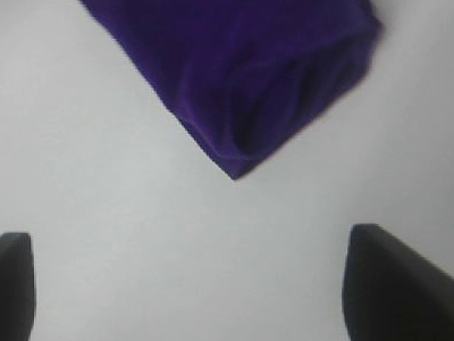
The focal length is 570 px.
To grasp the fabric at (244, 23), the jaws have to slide right.
